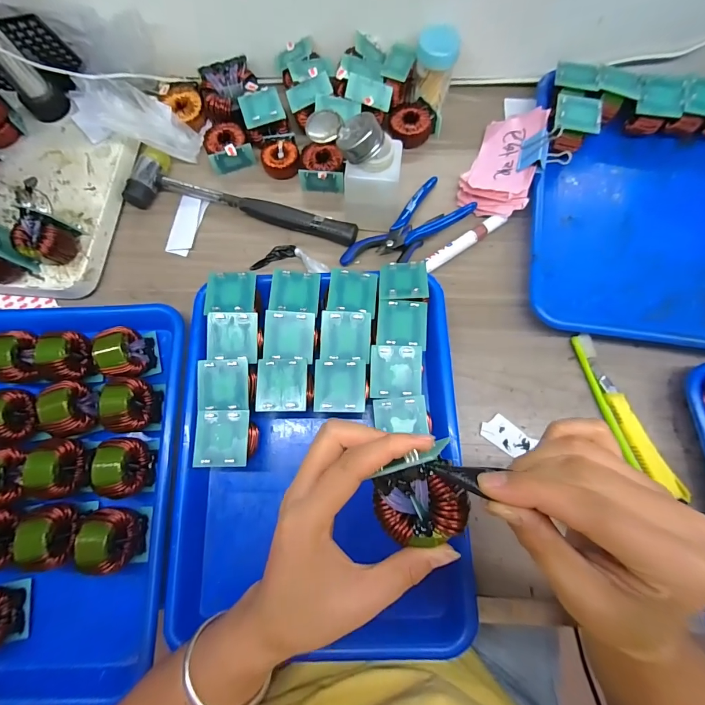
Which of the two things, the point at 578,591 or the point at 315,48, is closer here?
the point at 578,591

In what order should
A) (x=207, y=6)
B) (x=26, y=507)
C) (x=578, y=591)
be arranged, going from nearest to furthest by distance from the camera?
(x=578, y=591) → (x=26, y=507) → (x=207, y=6)

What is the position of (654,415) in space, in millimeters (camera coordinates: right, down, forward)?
(299, 62, 363)

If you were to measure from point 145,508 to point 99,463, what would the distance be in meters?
0.060

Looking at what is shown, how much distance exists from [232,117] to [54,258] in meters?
0.249

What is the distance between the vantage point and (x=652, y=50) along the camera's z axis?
1.397ft

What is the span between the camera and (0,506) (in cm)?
31.5

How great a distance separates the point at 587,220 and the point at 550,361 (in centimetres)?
18.1

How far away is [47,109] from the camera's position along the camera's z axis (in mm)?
434

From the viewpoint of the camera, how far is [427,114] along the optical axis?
1.413 feet

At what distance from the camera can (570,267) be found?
404mm

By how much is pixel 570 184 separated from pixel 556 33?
0.560 ft

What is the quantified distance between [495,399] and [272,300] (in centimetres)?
23.6

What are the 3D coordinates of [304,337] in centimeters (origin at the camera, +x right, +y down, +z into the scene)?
(-4.4, -1.3, 33.6)

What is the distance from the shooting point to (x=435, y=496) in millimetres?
181

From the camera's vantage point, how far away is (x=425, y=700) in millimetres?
244

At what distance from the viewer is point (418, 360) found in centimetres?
32.3

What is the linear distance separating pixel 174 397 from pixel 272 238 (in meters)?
0.202

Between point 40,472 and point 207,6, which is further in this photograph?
point 207,6

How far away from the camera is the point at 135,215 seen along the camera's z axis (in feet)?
1.409

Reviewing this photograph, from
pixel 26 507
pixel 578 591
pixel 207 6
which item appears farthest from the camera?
pixel 207 6

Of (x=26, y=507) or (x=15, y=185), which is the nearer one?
(x=26, y=507)

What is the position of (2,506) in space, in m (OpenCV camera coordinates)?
(-0.301, 0.132, 0.316)
